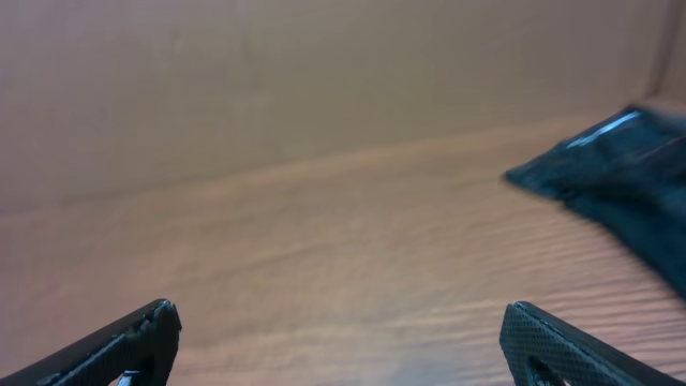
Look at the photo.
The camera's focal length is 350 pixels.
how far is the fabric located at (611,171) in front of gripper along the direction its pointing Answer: Around 29.7 cm forward.
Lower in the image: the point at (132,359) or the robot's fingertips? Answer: In the image, the point at (132,359) appears lower than the robot's fingertips.
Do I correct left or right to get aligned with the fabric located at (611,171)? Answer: Right, I think.
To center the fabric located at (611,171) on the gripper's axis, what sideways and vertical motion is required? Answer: Move 30.7 cm right and 7.0 cm down.
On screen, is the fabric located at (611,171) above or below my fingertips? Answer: The fabric located at (611,171) appears above the fingertips in the 2D image.
